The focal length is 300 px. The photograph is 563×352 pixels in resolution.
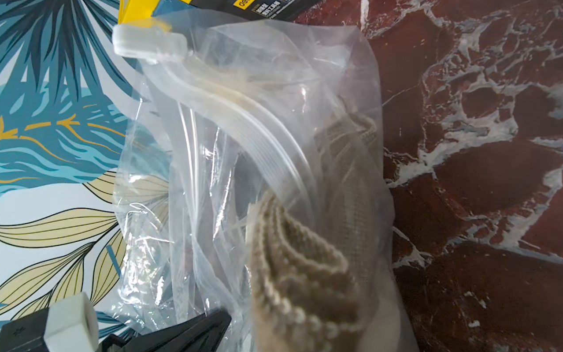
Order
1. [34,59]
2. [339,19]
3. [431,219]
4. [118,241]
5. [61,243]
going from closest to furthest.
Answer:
[431,219] < [339,19] < [34,59] < [61,243] < [118,241]

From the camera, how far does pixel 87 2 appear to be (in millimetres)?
606

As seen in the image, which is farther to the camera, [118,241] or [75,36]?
[118,241]

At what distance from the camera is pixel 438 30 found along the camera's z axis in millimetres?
229

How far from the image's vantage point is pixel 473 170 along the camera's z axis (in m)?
0.20

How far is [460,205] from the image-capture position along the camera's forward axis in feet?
0.69

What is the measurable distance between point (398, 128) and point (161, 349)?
0.864ft

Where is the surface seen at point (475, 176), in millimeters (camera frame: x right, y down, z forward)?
(140, 0, 203)

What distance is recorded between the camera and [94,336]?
215mm

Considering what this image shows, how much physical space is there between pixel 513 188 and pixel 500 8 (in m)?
0.12

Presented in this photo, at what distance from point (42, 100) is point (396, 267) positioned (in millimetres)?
679

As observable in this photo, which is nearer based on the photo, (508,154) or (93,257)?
(508,154)

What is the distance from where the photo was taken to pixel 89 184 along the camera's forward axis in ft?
2.15

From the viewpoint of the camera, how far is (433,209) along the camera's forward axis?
0.745 feet

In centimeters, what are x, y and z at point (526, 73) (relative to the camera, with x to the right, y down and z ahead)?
(16.0, -6.2, 17.9)

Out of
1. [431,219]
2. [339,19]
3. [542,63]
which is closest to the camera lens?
[542,63]

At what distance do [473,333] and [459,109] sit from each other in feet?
0.49

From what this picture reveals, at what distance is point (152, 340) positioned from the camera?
26.3 cm

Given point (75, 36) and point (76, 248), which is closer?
point (75, 36)

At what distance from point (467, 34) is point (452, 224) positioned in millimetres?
134

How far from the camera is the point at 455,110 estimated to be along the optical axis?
216 mm

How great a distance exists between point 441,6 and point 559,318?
21.8 centimetres

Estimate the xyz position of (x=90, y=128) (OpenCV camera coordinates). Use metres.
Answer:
(-0.389, -0.094, 0.641)
